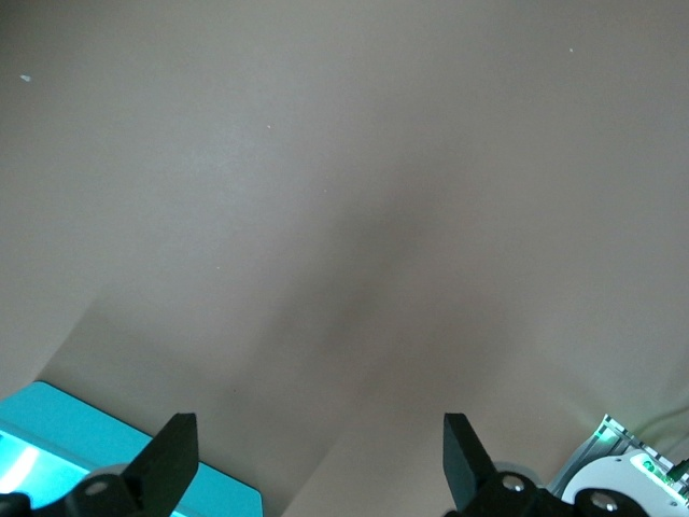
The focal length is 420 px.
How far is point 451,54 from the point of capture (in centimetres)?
47.7

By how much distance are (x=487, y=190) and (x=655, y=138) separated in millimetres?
243

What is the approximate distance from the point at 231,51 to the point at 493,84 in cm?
30.0

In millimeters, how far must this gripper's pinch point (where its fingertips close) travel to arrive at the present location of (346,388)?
373

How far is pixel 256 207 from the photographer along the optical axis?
46.8cm

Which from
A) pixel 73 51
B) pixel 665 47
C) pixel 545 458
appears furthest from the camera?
pixel 545 458

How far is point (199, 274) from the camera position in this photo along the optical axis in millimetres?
470

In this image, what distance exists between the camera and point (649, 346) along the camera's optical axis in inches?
23.40

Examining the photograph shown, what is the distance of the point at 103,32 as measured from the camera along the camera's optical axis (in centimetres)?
41.4

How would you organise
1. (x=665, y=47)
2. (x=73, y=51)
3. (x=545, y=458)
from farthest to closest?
(x=545, y=458), (x=665, y=47), (x=73, y=51)

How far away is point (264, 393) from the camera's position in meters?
0.51

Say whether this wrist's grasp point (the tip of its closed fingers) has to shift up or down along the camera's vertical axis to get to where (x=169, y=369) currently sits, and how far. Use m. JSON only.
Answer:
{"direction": "down", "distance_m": 0.062}

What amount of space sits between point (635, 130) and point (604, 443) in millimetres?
443

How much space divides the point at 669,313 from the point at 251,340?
581 mm

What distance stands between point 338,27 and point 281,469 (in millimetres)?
530

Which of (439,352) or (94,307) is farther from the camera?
(439,352)

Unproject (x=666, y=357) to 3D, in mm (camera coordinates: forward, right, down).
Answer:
(602, 465, 137)

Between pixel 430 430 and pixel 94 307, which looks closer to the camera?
pixel 94 307

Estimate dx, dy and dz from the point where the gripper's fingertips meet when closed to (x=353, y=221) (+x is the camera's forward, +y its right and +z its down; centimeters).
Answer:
(32.6, 1.7, -11.1)

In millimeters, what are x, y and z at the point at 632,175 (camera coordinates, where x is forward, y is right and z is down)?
(543, 374, -116)

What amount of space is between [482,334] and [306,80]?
0.38 m

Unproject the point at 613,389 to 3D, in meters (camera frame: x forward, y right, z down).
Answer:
(0.596, 0.382, 0.182)

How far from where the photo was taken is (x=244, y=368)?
49.8 cm

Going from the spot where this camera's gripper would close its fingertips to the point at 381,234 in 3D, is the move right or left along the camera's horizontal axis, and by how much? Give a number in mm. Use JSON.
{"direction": "right", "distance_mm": 51}

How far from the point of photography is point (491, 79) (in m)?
0.49

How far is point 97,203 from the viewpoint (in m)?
0.44

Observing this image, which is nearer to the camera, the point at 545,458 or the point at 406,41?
the point at 406,41
